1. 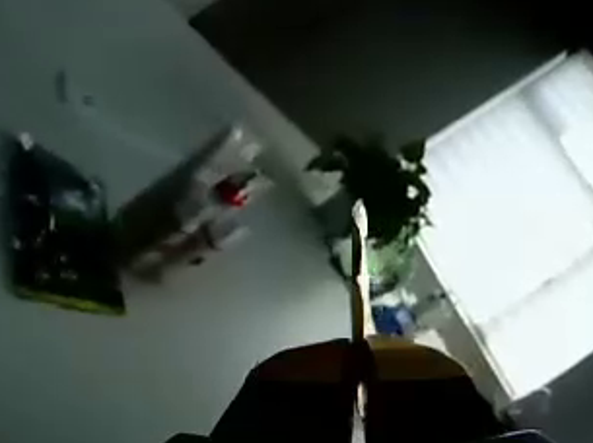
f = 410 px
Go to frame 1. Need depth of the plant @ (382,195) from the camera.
1.16 m
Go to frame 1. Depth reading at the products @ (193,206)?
0.37 m
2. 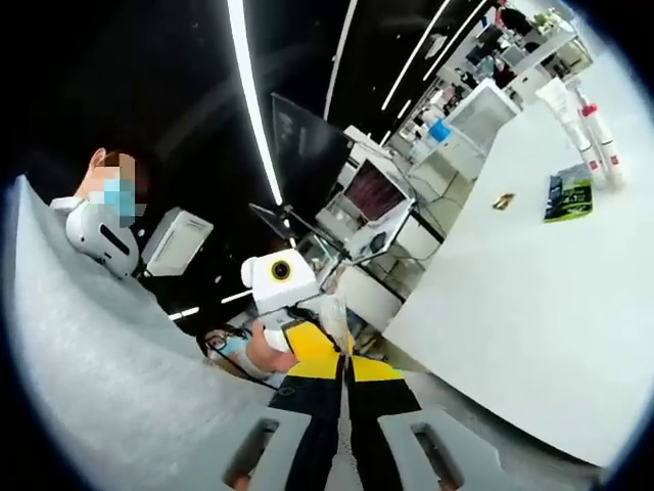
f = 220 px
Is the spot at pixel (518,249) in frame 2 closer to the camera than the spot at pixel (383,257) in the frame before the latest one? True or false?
True
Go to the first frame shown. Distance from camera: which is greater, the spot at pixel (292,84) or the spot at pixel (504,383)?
The spot at pixel (292,84)
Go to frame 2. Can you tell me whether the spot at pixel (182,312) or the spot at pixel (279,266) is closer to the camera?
The spot at pixel (279,266)
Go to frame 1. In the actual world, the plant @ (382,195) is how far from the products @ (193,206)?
0.87 m
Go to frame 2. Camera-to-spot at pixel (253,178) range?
3.20 m
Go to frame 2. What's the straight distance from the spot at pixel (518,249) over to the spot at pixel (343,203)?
5.46 m
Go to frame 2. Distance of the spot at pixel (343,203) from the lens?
5.58 m
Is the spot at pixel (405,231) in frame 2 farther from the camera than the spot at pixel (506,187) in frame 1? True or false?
False
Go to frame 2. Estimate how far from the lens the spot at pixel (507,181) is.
0.46 m
